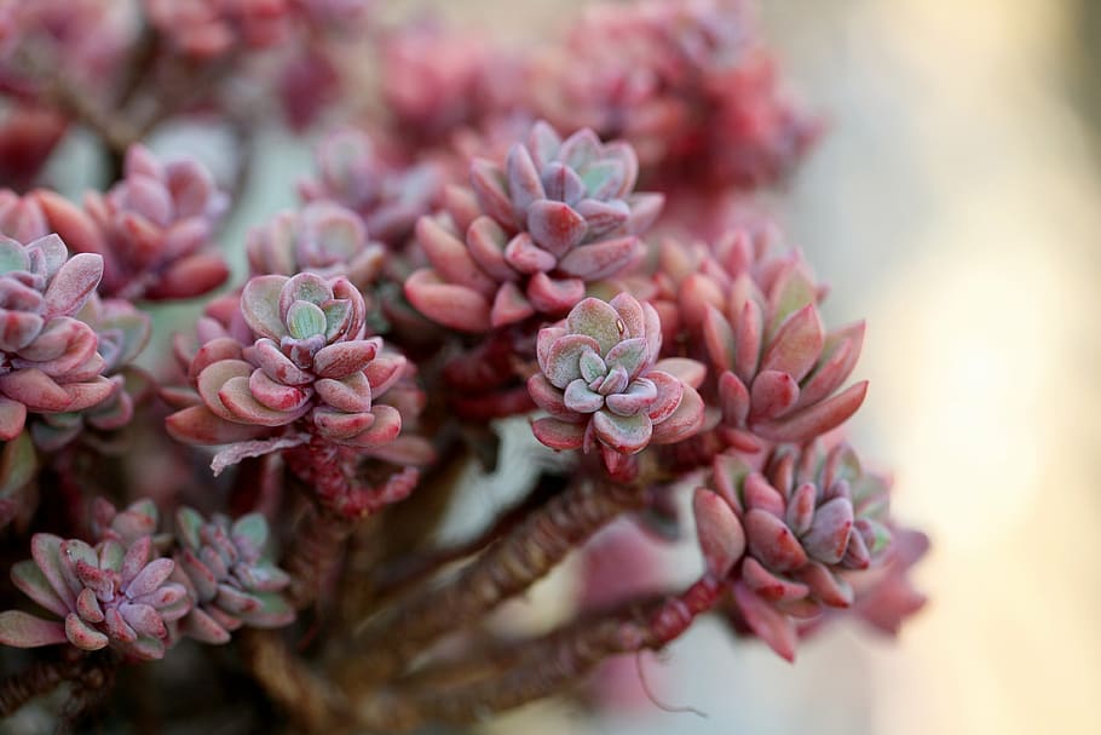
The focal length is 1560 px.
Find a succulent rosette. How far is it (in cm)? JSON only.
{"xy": [534, 231], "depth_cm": 22.6}
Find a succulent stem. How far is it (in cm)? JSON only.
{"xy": [499, 573], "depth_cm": 24.8}
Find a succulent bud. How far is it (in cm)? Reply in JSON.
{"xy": [610, 383], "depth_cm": 20.8}
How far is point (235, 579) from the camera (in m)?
0.23
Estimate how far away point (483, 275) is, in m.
0.23
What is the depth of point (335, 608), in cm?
27.8
